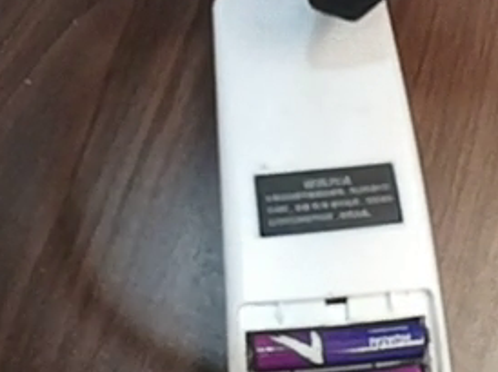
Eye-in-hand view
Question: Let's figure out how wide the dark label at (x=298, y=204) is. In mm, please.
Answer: about 16 mm

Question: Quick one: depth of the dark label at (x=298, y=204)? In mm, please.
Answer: about 153 mm

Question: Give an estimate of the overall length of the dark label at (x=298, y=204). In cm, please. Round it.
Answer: about 4 cm

